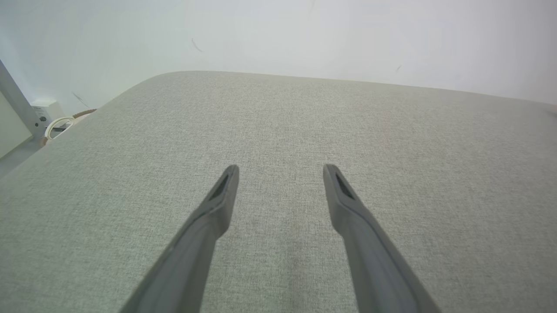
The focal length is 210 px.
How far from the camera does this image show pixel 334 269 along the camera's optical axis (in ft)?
0.49

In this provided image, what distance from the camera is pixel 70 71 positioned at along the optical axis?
2.076ft

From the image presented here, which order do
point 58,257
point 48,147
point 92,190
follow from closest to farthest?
point 58,257, point 92,190, point 48,147

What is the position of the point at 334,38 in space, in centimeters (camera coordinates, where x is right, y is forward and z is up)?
(14.9, 53.1, 28.8)

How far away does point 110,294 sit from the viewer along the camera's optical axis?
0.14 metres

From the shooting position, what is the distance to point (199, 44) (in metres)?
0.56

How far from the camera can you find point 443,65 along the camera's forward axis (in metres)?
0.55

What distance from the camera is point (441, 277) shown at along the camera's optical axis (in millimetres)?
146

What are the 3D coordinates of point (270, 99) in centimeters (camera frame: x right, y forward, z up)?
(-0.7, 31.6, 7.7)

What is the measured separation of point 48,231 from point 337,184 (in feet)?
0.74

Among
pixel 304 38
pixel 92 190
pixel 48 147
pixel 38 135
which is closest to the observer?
pixel 92 190

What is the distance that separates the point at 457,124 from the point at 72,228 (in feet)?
1.44

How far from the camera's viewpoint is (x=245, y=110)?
288 millimetres

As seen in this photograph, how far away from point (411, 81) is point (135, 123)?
0.67 metres

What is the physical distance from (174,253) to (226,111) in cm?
23.9

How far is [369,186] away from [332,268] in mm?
82

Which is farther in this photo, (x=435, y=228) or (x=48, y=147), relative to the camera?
(x=48, y=147)

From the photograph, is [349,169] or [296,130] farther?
[296,130]

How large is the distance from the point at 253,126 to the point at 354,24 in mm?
437

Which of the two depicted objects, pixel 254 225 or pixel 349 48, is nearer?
pixel 254 225

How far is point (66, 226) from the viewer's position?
0.537 feet

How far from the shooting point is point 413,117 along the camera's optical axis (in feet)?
0.94

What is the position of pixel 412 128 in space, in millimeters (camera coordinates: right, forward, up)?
(173, 265, 30)
